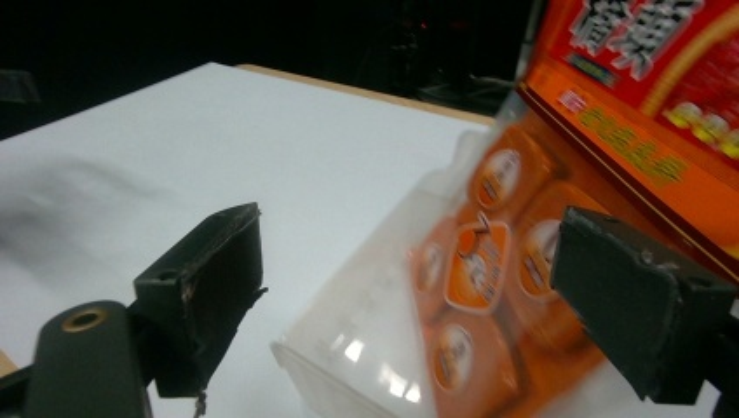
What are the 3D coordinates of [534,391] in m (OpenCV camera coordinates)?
(0.068, 0.075, 0.154)

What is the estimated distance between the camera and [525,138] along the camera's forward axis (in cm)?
20.4

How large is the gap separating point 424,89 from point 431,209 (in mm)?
2055

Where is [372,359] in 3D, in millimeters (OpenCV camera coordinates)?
(2, 103, 257)

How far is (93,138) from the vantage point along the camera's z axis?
517mm

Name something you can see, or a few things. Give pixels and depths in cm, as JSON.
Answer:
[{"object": "pack", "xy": [523, 216], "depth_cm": 18.7}]

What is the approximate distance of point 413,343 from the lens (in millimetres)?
266

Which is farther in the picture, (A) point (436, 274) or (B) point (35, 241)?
(B) point (35, 241)

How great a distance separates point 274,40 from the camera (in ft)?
5.341

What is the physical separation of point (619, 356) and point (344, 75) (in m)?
1.761

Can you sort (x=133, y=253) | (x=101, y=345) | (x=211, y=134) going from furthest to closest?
(x=211, y=134), (x=133, y=253), (x=101, y=345)

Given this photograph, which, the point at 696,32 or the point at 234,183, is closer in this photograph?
the point at 696,32

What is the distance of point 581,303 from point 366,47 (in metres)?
1.726

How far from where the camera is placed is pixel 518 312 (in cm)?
17.3

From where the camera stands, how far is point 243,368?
0.835 ft

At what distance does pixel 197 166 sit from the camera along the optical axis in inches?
17.95

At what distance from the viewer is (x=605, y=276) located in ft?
0.254

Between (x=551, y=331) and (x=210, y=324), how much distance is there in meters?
0.136
